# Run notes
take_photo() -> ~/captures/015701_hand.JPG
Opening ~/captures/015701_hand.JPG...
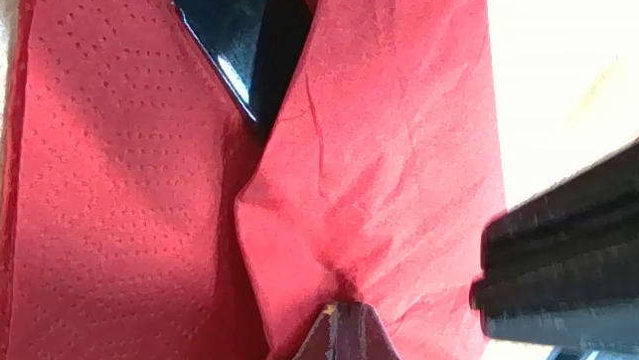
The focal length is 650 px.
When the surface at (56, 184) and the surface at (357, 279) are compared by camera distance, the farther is the surface at (357, 279).
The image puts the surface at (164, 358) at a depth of 11.5 centimeters.
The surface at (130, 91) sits 9.5 centimeters from the camera.
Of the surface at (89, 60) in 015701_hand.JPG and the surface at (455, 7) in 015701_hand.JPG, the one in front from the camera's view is the surface at (89, 60) in 015701_hand.JPG.
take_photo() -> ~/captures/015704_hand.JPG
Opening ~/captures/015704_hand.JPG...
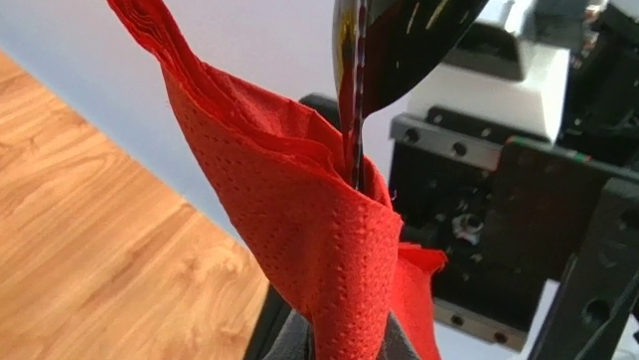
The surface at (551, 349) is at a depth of 21.0 centimeters.
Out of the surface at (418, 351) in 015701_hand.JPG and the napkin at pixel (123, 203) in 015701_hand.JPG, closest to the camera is the napkin at pixel (123, 203) in 015701_hand.JPG.
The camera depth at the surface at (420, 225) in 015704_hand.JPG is 27.0 centimeters.
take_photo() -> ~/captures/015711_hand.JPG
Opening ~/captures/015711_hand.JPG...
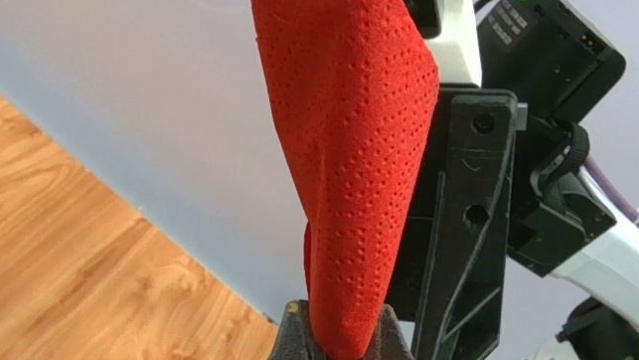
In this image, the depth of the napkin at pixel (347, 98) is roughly 10.9 centimeters.
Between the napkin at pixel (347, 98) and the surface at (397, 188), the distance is 1.8 centimeters.
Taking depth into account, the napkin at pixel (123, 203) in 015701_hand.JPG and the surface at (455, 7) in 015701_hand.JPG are 6.7 centimeters apart.
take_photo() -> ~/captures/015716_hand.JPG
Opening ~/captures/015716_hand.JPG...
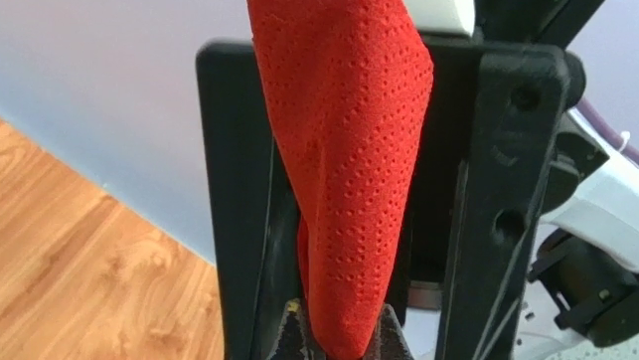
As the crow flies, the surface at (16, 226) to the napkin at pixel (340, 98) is 65.1 centimeters.
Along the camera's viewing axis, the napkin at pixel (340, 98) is 10.7 centimeters out.
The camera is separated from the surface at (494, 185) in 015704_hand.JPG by 24.2 centimeters.
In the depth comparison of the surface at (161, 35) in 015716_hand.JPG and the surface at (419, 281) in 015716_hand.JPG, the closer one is the surface at (419, 281) in 015716_hand.JPG.
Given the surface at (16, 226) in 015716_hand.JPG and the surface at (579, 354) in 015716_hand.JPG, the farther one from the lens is the surface at (579, 354) in 015716_hand.JPG.
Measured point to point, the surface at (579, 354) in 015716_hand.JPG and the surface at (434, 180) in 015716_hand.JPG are 260.7 centimeters apart.
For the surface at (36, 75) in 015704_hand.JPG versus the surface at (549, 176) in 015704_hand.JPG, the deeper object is the surface at (36, 75) in 015704_hand.JPG.
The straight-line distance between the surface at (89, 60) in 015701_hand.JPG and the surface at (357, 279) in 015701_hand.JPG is 7.2 centimeters.
